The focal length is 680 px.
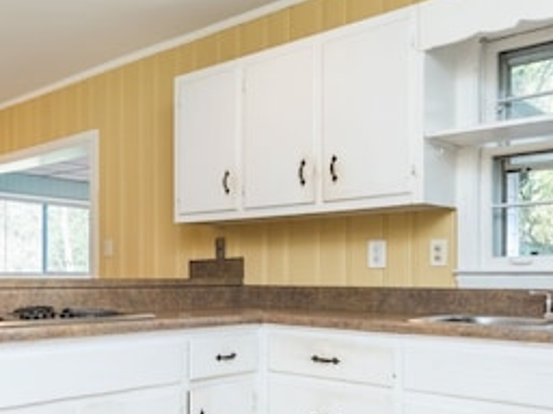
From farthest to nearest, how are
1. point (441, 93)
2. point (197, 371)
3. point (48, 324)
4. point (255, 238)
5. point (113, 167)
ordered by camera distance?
point (113, 167), point (255, 238), point (441, 93), point (197, 371), point (48, 324)

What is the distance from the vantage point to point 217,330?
8.12ft

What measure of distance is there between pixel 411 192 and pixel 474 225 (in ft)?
1.15

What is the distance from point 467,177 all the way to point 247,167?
0.89 m

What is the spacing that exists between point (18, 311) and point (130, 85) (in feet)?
7.15

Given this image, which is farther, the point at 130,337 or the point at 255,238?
the point at 255,238

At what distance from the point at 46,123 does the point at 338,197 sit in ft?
8.64

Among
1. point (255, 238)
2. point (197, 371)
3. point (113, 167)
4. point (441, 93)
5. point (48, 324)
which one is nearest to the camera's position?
point (48, 324)

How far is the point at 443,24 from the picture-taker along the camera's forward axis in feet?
8.83

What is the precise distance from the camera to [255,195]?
10.1 feet

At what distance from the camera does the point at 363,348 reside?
241cm

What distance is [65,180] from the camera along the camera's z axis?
8094 mm

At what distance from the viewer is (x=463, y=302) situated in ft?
9.27

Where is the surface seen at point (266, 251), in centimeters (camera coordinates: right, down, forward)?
(-6, 22, 343)

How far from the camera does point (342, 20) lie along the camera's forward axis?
10.7 feet

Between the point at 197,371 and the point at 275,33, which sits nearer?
the point at 197,371

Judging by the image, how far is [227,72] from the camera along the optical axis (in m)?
3.20

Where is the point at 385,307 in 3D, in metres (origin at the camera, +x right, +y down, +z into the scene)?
(0.44, 0.43, 3.01)

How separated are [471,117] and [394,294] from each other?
0.76m

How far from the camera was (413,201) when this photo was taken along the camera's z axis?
2.70 meters

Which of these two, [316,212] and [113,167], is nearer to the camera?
[316,212]

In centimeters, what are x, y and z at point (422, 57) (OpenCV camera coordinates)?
(50, -53, 272)

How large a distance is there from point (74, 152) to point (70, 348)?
9.40 ft
